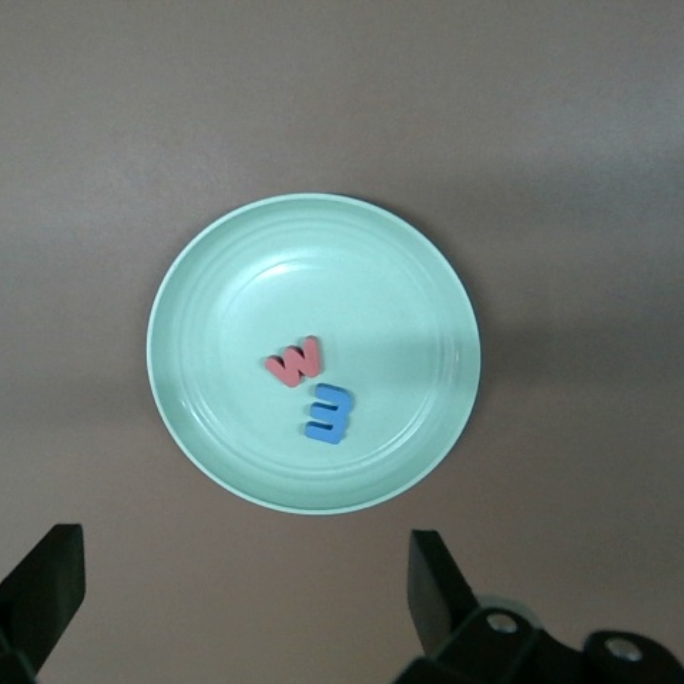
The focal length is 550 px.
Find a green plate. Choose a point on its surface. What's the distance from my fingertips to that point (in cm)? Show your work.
Where the fingertips would meet: at (247, 556), depth ≈ 16.4 cm
Green plate: at (332, 270), depth ≈ 33.6 cm
Ahead = object depth − fingertip depth = 33.6 − 16.4 = 17.2 cm
Right of the fingertips ≈ 4.1 cm
Down from the fingertips ≈ -11.0 cm
Total distance = √(ahead² + right² + down²) = √(17.2² + 4.1² + (-11.0)²) = 20.8 cm
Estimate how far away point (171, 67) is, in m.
0.323
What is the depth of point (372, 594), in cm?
39.7
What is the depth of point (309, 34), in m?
0.310
